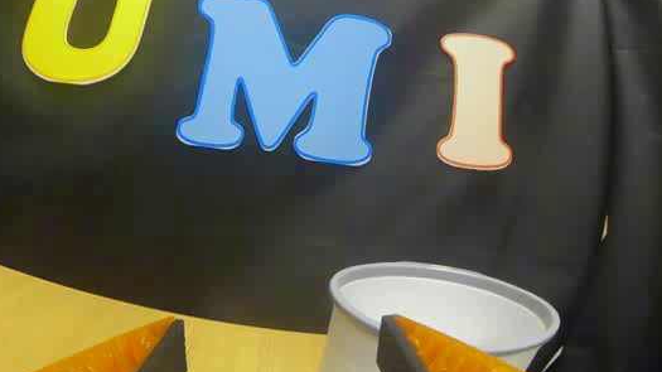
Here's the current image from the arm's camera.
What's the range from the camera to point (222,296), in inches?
22.6 in, roughly.
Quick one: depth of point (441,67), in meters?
I'd estimate 0.584 m.
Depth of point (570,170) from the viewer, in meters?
It's 0.631 m away.
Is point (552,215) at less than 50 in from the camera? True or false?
true
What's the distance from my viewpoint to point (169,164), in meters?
Roughly 0.537 m from the viewpoint.
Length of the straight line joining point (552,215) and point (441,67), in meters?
Approximately 0.333 m.
